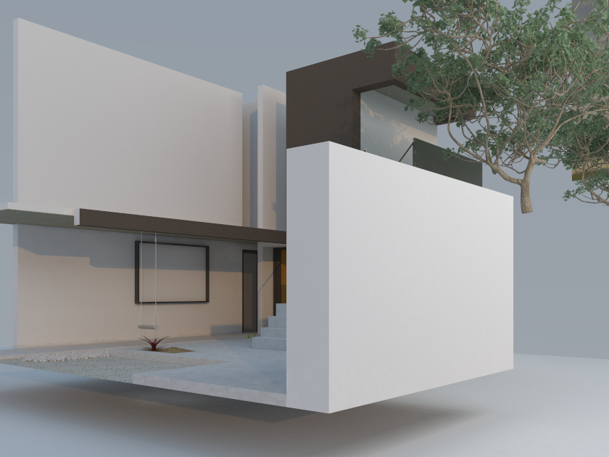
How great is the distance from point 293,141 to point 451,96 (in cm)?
393

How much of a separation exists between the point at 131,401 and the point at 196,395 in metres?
1.06

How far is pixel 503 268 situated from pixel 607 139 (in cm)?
806

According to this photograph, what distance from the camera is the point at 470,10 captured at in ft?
29.9

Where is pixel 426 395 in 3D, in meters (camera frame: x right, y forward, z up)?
(1.99, 10.24, -2.72)

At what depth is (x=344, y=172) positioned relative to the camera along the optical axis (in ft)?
19.0

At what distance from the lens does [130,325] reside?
42.2 feet

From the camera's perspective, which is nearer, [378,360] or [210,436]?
[378,360]

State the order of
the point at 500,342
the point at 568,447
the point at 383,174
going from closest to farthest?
the point at 383,174 → the point at 568,447 → the point at 500,342

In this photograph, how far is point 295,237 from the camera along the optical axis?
580 cm

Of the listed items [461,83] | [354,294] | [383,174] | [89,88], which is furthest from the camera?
[89,88]

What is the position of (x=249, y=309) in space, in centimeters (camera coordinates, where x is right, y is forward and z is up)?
(-135, 1564, -199)

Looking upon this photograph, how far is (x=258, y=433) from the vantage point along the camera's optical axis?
7446 mm

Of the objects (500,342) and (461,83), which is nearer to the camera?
(500,342)

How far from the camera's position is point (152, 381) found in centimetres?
695

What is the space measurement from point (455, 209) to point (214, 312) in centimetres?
841

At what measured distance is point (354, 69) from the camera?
1321 centimetres

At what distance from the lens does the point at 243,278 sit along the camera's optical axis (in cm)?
1551

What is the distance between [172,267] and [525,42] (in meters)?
8.08

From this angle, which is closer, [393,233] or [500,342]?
[393,233]

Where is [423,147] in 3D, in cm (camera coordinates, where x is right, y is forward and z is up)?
(238, 1302, 160)

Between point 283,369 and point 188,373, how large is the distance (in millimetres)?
1159

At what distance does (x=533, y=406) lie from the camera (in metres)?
9.28
